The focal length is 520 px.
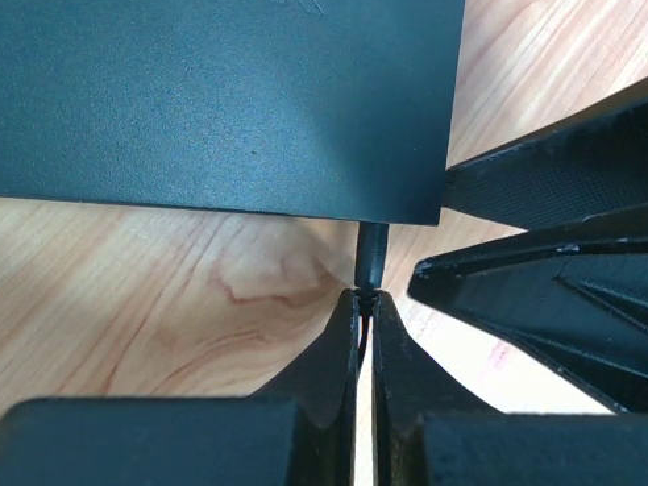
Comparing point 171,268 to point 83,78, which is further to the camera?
point 171,268

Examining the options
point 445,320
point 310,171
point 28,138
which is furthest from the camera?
point 445,320

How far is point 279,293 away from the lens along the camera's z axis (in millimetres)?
145

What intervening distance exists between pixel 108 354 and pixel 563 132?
126 mm

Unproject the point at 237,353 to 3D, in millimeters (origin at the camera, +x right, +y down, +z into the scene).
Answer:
(-23, 30, 141)

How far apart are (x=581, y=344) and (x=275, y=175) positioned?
79 mm

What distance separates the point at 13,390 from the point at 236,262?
56mm

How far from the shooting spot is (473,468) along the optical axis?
0.100ft

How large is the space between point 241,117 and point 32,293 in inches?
2.36

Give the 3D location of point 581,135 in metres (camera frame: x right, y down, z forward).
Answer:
(0.067, -0.028, 0.128)

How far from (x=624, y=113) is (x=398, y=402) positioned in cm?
9.6

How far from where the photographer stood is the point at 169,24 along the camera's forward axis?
0.096 m

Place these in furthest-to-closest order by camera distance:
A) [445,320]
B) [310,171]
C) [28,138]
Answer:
[445,320]
[310,171]
[28,138]

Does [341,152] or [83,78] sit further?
[341,152]

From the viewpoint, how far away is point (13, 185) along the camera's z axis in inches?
3.49

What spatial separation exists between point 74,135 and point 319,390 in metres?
0.060

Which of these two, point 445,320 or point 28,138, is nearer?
point 28,138

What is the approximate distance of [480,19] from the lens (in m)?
0.165

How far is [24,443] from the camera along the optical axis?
0.111ft

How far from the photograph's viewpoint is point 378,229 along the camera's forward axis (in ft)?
0.448

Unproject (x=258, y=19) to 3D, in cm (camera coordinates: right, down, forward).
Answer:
(-1.3, -4.5, 10.4)

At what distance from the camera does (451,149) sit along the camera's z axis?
16.6cm

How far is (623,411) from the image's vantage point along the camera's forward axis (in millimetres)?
111
